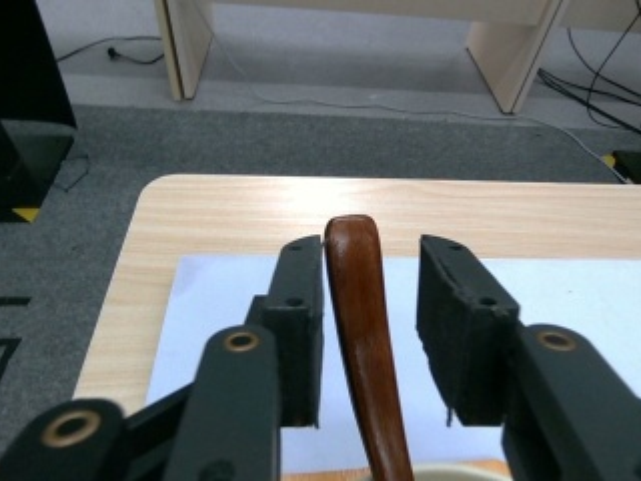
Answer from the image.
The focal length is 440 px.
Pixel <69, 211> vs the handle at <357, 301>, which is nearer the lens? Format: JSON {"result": "handle at <357, 301>"}
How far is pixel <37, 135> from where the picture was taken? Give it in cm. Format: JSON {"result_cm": 130.9}
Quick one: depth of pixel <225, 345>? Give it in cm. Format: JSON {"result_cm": 6.9}
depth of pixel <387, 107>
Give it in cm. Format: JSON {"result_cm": 161.7}
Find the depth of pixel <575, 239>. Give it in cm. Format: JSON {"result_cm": 30.9}
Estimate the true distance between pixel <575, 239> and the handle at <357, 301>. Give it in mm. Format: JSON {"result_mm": 275}
